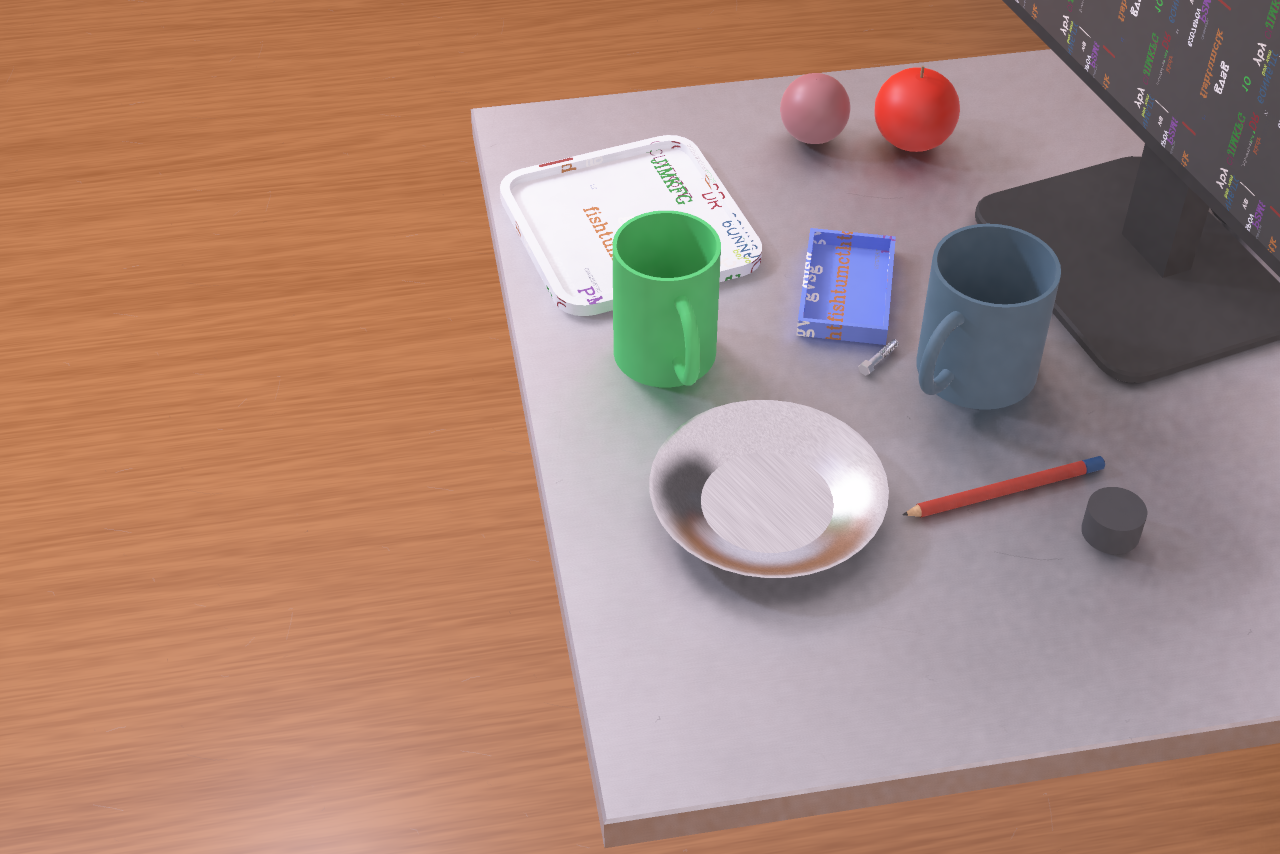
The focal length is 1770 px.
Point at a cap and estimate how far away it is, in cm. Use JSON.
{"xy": [1114, 520], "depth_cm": 113.3}
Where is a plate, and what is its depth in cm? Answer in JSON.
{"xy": [769, 488], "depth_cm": 117.8}
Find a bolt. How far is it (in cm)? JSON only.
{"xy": [870, 364], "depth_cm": 125.2}
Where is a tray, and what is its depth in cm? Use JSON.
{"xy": [605, 195], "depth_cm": 139.3}
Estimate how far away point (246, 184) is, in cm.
258.2
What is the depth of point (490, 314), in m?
2.389
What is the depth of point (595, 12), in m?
2.895
